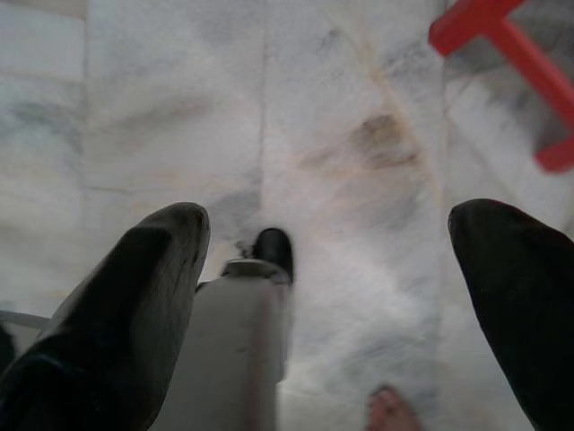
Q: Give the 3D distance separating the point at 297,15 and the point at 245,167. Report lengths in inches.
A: 11.3 inches
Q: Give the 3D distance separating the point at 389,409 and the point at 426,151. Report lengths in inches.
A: 17.9 inches
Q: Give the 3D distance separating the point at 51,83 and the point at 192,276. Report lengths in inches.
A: 28.9 inches
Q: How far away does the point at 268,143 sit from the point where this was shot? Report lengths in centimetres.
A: 64.8 centimetres
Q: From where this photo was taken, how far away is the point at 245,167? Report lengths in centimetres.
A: 64.9 centimetres
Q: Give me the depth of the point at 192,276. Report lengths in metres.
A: 0.089 metres
